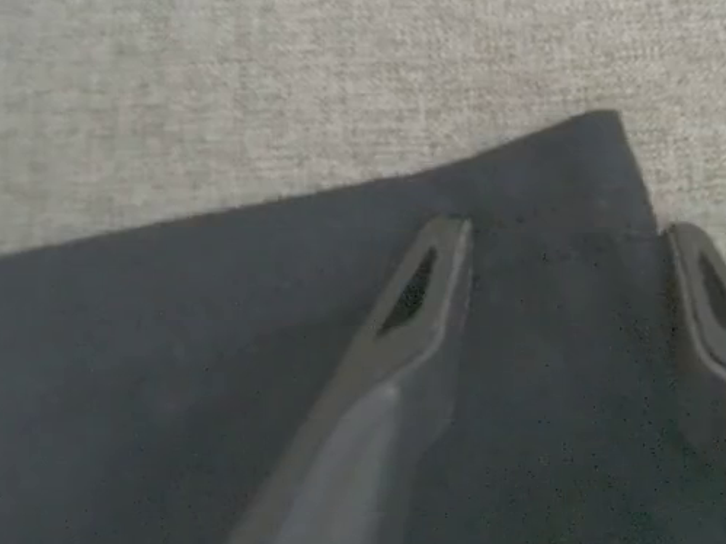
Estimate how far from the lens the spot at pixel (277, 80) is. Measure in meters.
The camera is 0.098 m from the spot at pixel (277, 80).

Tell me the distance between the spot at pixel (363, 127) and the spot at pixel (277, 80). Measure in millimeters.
The distance is about 13 mm.

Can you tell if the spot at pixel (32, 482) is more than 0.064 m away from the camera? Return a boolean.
true

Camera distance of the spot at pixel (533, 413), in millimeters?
The spot at pixel (533, 413) sits about 91 mm away.

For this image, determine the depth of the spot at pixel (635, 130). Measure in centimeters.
About 9.0 cm.

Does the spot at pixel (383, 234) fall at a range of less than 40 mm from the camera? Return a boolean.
false

